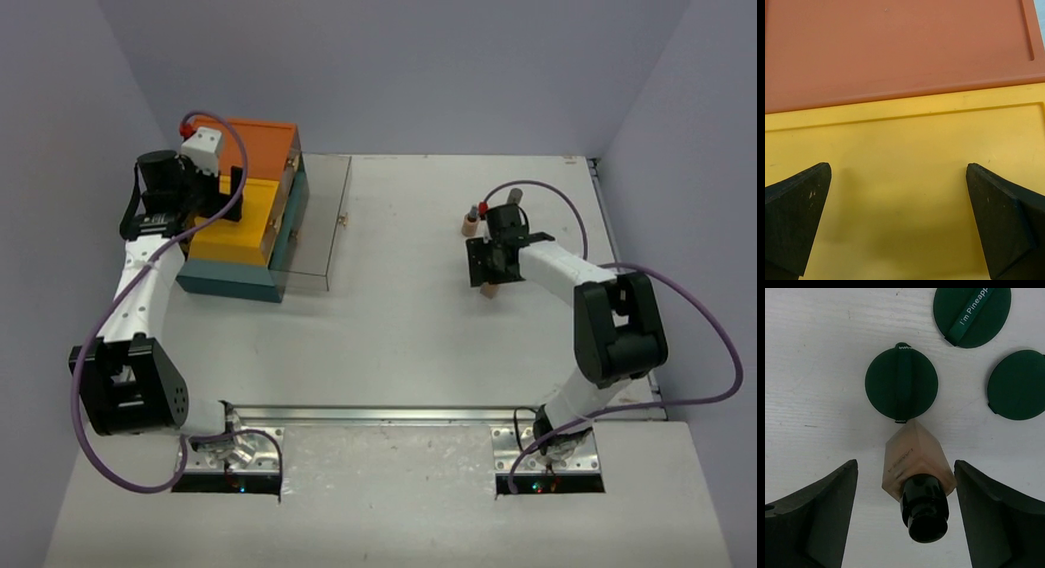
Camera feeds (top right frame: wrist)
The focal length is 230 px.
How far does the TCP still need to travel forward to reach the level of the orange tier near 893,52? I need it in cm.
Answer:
8.9 cm
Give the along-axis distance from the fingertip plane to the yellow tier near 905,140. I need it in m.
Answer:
0.025 m
